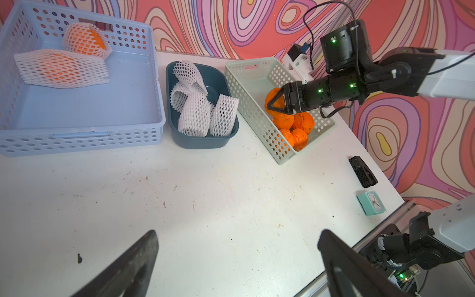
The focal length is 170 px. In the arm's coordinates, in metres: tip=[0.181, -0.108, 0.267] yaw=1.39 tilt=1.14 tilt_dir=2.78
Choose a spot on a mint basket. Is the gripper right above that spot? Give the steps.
Mint basket: pixel (256, 128)
Going straight down, the gripper lands at: (184, 264)
Gap right in the image ≈ 0.147 m
Gap up in the image ≈ 0.315 m
Image right, in the arm's axes = (cos(yaw), sin(yaw)) = (cos(1.39), sin(1.39)) = (0.180, 0.984)
Image up, in the arm's axes = (-sin(yaw), cos(yaw)) = (-0.984, 0.180)
Move = gap right * image right + gap up * image up = 0.147 * (0.180, 0.984) + 0.315 * (-0.984, 0.180) = (-0.284, 0.201) m
Goal = tip + move = (0.181, -0.108) + (-0.284, 0.201) = (-0.103, 0.093) m
Length of the move = sqrt((-0.284)^2 + 0.201^2) = 0.348 m
Lined up (within 0.02 m)? 0.348 >= 0.02, so no
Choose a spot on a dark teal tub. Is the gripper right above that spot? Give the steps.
Dark teal tub: pixel (201, 143)
Going straight down, the gripper lands at: (184, 264)
Gap right in the image ≈ -0.008 m, after correcting for the viewing angle (in raw pixels, the point is right of the landing spot)
Gap up in the image ≈ 0.212 m
Image right, in the arm's axes = (cos(yaw), sin(yaw)) = (cos(1.39), sin(1.39)) = (0.180, 0.984)
Image up, in the arm's axes = (-sin(yaw), cos(yaw)) = (-0.984, 0.180)
Move = gap right * image right + gap up * image up = -0.008 * (0.180, 0.984) + 0.212 * (-0.984, 0.180) = (-0.210, 0.030) m
Goal = tip + move = (0.181, -0.108) + (-0.210, 0.030) = (-0.029, -0.078) m
Length of the move = sqrt((-0.210)^2 + 0.030^2) = 0.212 m
Lined up (within 0.02 m)? 0.212 >= 0.02, so no
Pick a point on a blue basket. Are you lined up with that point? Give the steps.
Blue basket: pixel (77, 141)
Going straight down, the gripper lands at: (184, 264)
Gap right in the image ≈ -0.220 m
Gap up in the image ≈ 0.164 m
Image right, in the arm's axes = (cos(yaw), sin(yaw)) = (cos(1.39), sin(1.39)) = (0.180, 0.984)
Image up, in the arm's axes = (-sin(yaw), cos(yaw)) = (-0.984, 0.180)
Move = gap right * image right + gap up * image up = -0.220 * (0.180, 0.984) + 0.164 * (-0.984, 0.180) = (-0.201, -0.187) m
Goal = tip + move = (0.181, -0.108) + (-0.201, -0.187) = (-0.020, -0.295) m
Length of the move = sqrt((-0.201)^2 + (-0.187)^2) = 0.275 m
Lined up (within 0.02 m)? 0.275 >= 0.02, so no
